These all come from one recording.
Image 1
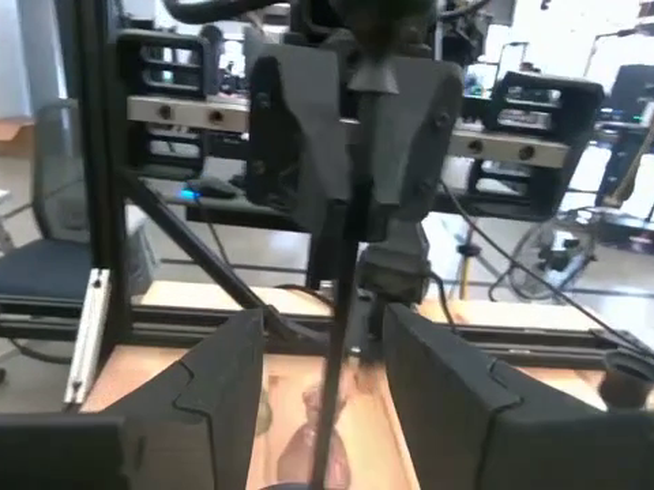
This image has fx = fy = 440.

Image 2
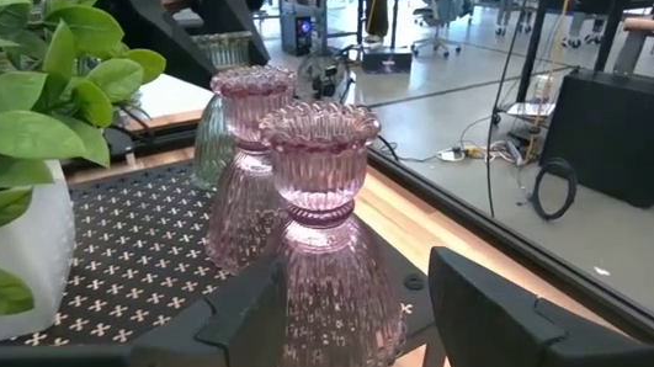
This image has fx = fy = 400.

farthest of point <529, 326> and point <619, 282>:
Point <619, 282>.
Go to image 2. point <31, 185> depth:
0.122 m.
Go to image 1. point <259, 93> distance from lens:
0.152 m.
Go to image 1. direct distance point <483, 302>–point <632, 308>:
2.641 m.
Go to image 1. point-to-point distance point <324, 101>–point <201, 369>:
0.097 m.
